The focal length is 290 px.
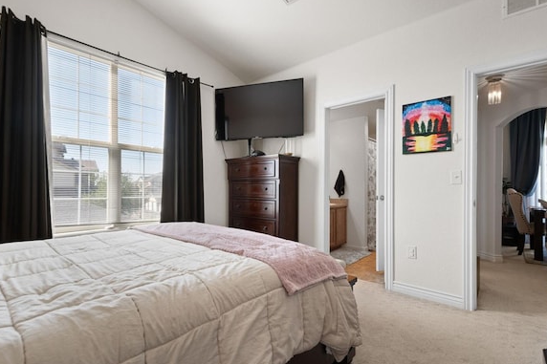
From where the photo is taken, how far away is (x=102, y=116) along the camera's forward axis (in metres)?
2.87

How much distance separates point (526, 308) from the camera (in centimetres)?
248

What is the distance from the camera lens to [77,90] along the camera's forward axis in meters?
2.68

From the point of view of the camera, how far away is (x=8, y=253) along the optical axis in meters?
1.35

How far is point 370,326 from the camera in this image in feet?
6.98

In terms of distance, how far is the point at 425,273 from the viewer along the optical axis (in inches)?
107

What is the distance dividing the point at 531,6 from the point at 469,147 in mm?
1095

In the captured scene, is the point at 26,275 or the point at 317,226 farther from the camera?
the point at 317,226

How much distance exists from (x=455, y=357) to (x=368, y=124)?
150 inches

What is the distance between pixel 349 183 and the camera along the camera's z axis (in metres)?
4.94

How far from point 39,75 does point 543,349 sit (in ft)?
13.3

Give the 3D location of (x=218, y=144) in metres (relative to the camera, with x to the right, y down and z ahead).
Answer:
(-0.74, -0.50, 3.83)

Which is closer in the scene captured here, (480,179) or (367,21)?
(367,21)

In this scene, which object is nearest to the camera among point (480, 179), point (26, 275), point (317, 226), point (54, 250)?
point (26, 275)

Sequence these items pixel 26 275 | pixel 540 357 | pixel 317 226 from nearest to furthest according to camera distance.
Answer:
1. pixel 26 275
2. pixel 540 357
3. pixel 317 226

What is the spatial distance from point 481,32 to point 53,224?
398 cm

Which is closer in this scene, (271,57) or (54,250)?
(54,250)

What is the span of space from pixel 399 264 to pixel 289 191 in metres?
1.38

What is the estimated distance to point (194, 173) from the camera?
3.39m

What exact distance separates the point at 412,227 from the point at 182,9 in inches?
127

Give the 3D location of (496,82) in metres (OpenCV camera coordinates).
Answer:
(2.59, -1.16, 3.45)

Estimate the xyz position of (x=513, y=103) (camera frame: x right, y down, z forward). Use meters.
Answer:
(3.19, -1.05, 3.98)

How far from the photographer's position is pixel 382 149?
11.5 feet
